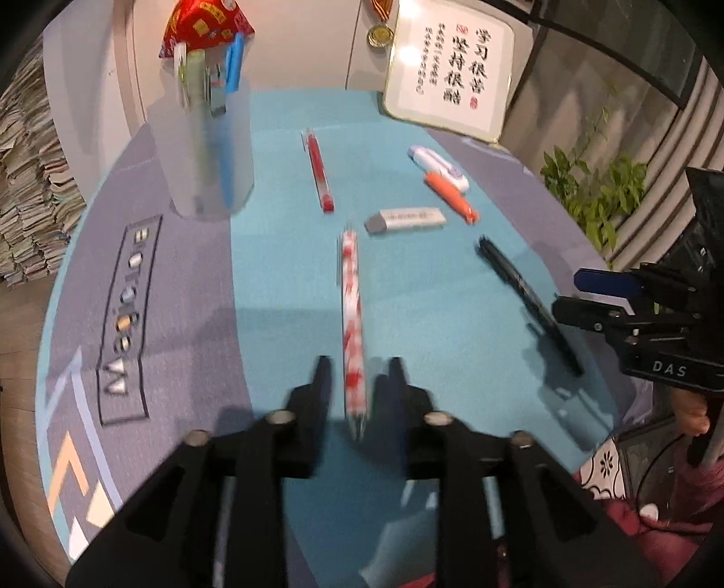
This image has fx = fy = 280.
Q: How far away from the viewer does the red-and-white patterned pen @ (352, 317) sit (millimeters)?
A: 152 millimeters
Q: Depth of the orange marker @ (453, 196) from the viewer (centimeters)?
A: 23.2 centimeters
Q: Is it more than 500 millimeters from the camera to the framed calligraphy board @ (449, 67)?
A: No
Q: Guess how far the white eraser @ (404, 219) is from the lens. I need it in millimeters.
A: 200 millimeters
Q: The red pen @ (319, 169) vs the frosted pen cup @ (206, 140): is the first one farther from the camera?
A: Yes
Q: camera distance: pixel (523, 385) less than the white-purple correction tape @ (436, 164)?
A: Yes
